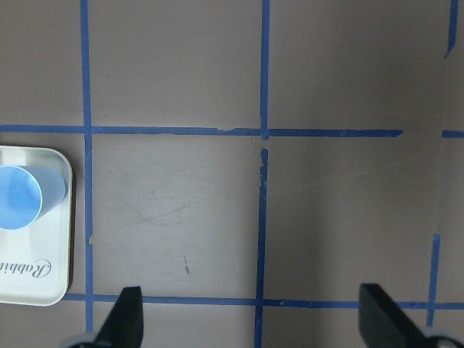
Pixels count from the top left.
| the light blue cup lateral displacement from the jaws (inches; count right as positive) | -11.1 |
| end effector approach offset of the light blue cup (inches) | 12.0 |
